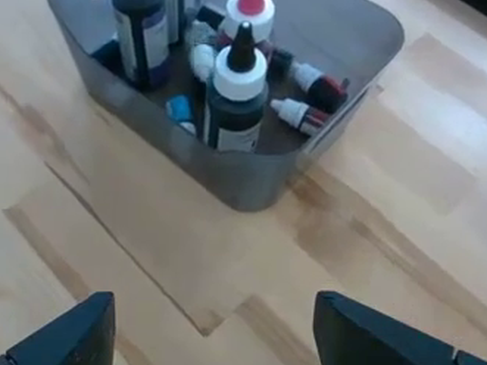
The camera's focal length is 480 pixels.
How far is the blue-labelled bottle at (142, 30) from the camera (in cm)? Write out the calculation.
Physical size ≈ 3.3 cm
Edges: (118, 33), (166, 28)
Size in the image = √((166 − 118)² + (33 − 28)²) = 48 px
Depth = focal length × physical size ÷ size in the image = 480 × 3.3 ÷ 48 = 33.0 cm
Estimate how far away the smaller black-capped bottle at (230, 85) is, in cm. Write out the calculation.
Physical size ≈ 3.2 cm
Edges: (209, 81), (266, 93)
Size in the image = √((266 − 209)² + (93 − 81)²) = 58 px
Depth = focal length × physical size ÷ size in the image = 480 × 3.2 ÷ 58 = 26.5 cm
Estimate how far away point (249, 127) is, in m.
0.280
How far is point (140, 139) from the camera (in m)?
0.352
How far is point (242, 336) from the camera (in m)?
0.295
